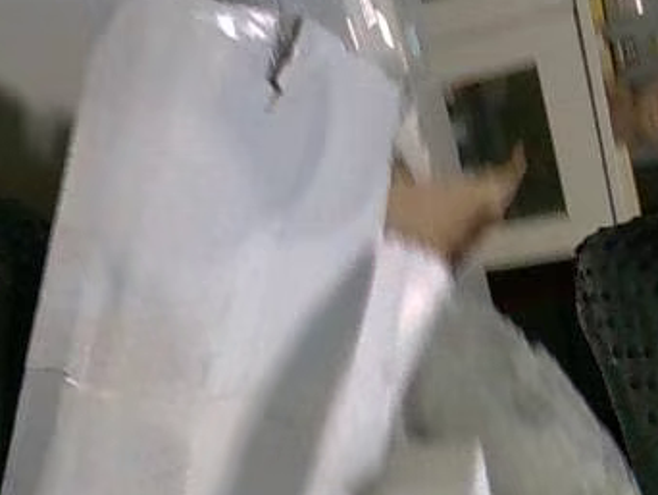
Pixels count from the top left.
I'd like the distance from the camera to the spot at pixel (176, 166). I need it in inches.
About 2.9 in.
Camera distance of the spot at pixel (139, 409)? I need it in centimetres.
About 7.8 cm.
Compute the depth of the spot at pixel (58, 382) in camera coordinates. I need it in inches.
About 2.7 in.
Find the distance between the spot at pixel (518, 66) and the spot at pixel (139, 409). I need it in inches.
About 40.6 in.
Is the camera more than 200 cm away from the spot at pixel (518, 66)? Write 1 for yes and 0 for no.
0
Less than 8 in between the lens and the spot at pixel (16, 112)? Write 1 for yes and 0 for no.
1
